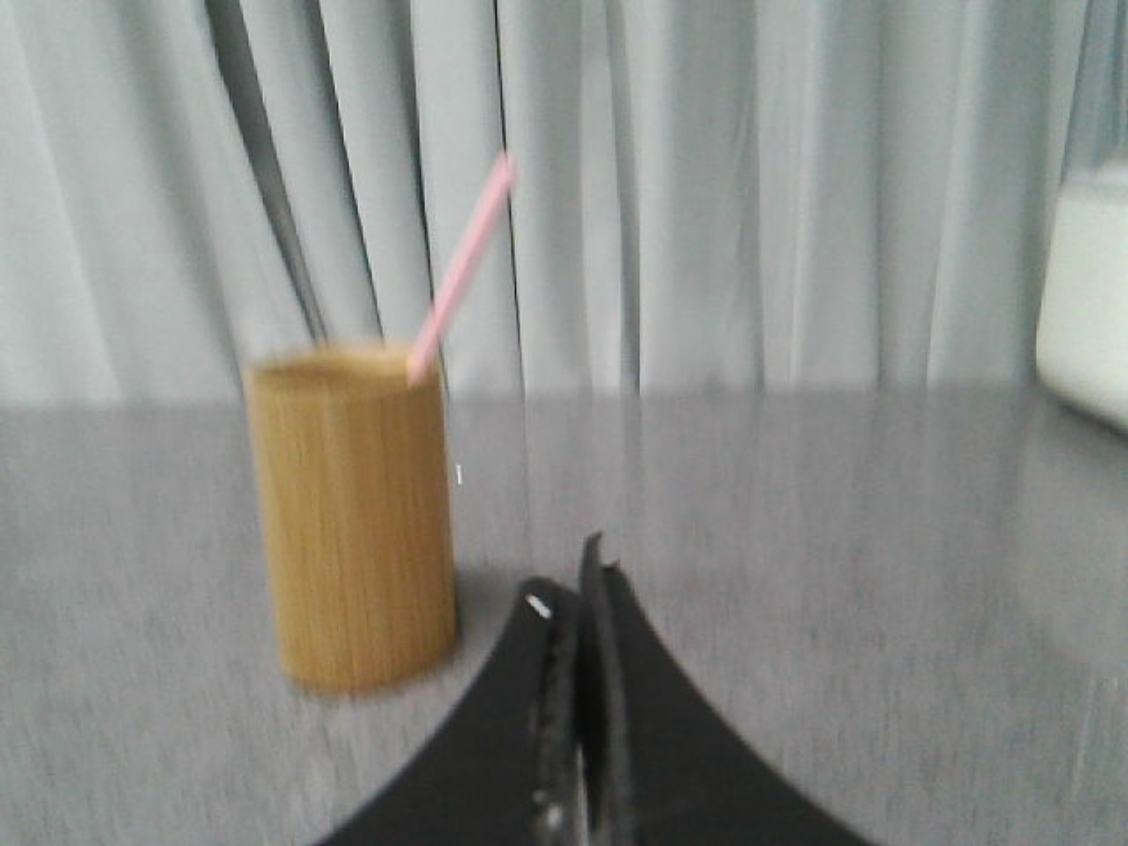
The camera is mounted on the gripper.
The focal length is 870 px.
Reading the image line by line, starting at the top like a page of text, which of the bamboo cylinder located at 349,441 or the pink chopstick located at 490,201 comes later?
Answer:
the bamboo cylinder
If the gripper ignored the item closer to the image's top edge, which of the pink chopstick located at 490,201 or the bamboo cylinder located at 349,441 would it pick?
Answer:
the bamboo cylinder
